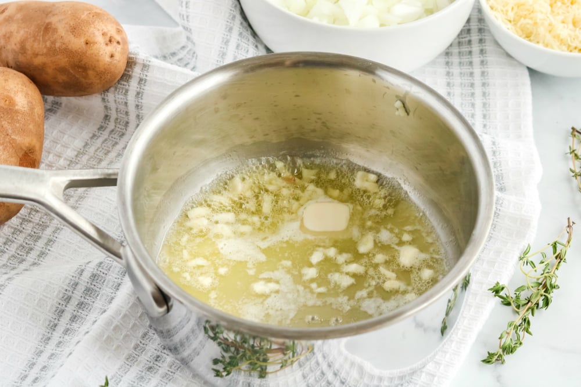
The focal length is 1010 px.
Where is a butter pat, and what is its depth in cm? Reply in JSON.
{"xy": [326, 216], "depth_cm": 53.7}
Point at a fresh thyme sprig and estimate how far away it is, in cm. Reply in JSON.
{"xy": [529, 293], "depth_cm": 54.0}
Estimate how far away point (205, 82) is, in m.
0.52
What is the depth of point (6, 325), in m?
0.52
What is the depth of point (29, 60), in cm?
59.1
